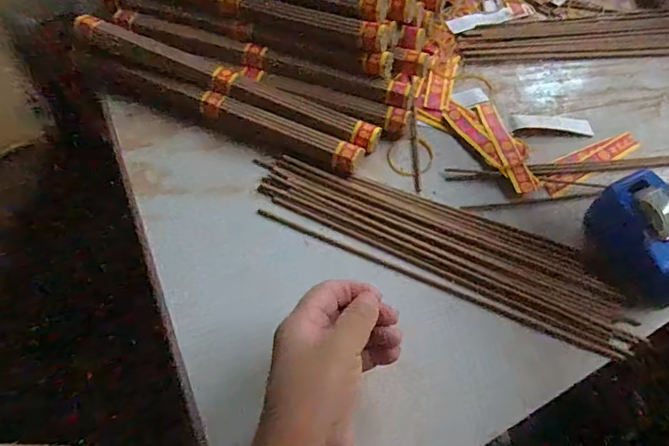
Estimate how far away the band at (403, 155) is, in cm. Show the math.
Edges: (385, 157), (434, 157)
True size ≈ 4.7 cm
Size in the image = 434 − 385 = 49 px
Focal length ≈ 480 px
Distance = focal length × true size / size in the image = 480 × 4.7 / 49 = 46.0 cm
